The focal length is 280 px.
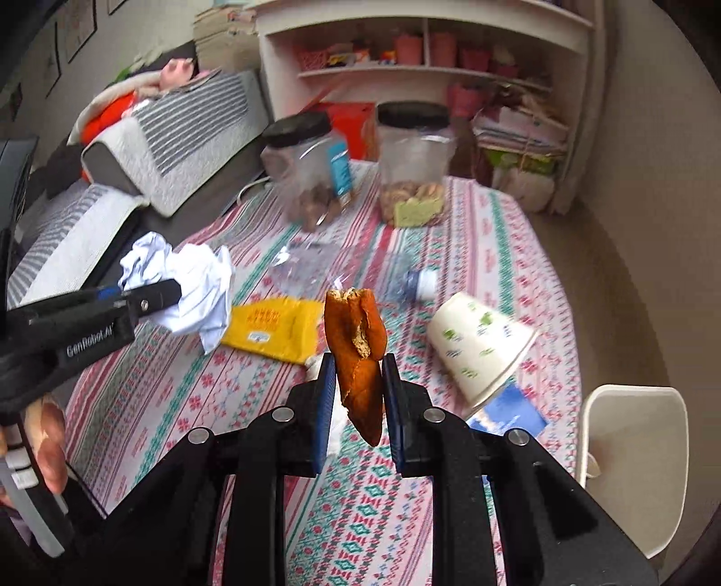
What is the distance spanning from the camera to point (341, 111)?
0.86 metres

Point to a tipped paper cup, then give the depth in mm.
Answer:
(480, 349), 204 mm

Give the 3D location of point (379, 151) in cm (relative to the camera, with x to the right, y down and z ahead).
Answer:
(2.3, -18.6, 32.8)

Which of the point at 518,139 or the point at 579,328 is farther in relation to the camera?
the point at 518,139

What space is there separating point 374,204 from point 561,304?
315 mm

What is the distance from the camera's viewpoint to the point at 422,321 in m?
0.28

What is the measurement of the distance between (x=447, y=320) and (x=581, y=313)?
596 millimetres

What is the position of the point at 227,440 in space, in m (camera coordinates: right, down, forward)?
(-0.040, 0.044, 0.068)

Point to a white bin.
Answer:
[635, 460]

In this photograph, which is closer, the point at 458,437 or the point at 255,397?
the point at 458,437

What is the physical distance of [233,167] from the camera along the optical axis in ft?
2.89

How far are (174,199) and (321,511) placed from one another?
2.679ft

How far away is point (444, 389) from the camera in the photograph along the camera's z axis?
23.3 centimetres

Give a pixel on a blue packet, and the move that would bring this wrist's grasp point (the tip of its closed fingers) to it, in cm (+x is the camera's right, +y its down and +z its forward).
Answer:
(514, 412), offset (12.8, 6.3, 6.4)

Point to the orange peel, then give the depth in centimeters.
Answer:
[358,356], 11.0 centimeters

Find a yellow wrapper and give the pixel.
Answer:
(270, 331)

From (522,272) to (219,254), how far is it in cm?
33.3

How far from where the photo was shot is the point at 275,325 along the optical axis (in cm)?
28.5

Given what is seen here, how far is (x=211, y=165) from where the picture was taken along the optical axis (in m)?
0.74

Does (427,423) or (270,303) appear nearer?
(427,423)

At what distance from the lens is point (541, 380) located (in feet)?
0.73

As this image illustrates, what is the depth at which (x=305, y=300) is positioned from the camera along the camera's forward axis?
300 millimetres
